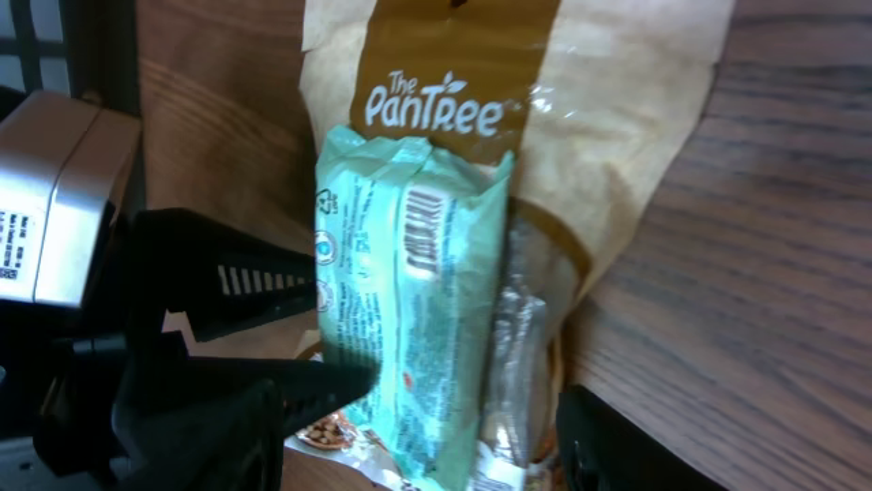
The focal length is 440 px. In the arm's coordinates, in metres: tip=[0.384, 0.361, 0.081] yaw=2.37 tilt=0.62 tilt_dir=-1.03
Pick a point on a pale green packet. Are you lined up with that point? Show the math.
Pale green packet: pixel (410, 209)
Where the gripper would land, going straight down: (522, 325)
Gap right in the picture ≈ -0.032 m
Gap up in the picture ≈ 0.033 m
Picture right, in the arm's axes = (cos(yaw), sin(yaw)) = (cos(2.37), sin(2.37)) = (-0.717, 0.697)
Picture up, in the arm's axes = (-sin(yaw), cos(yaw)) = (-0.697, -0.717)
Move = gap right × picture right + gap up × picture up = -0.032 × (-0.717, 0.697) + 0.033 × (-0.697, -0.717) = (0.000, -0.046) m
Goal = tip + move = (0.384, 0.361) + (0.000, -0.046) = (0.384, 0.315) m
Distance to move = √(0.000² + (-0.046)²) = 0.046 m
Lined up (within 0.02 m)? 0.046 ≥ 0.02, so no
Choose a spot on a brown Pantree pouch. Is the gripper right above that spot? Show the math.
Brown Pantree pouch: pixel (562, 81)
Where the gripper would land, going straight down: (522, 325)
Gap right in the picture ≈ -0.001 m
Gap up in the picture ≈ 0.070 m
Picture right, in the arm's axes = (cos(yaw), sin(yaw)) = (cos(2.37), sin(2.37)) = (-0.717, 0.697)
Picture up, in the arm's axes = (-sin(yaw), cos(yaw)) = (-0.697, -0.717)
Move = gap right × picture right + gap up × picture up = -0.001 × (-0.717, 0.697) + 0.070 × (-0.697, -0.717) = (-0.048, -0.051) m
Goal = tip + move = (0.384, 0.361) + (-0.048, -0.051) = (0.336, 0.310) m
Distance to move = √((-0.048)² + (-0.051)²) = 0.070 m
Lined up (within 0.02 m)? 0.070 ≥ 0.02, so no
